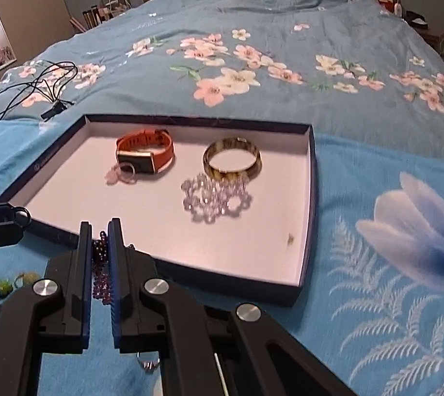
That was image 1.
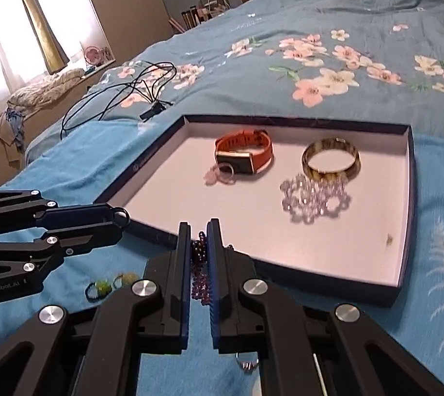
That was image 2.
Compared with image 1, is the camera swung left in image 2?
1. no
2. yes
2
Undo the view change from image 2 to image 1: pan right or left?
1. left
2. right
1
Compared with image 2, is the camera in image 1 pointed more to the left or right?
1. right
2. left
1
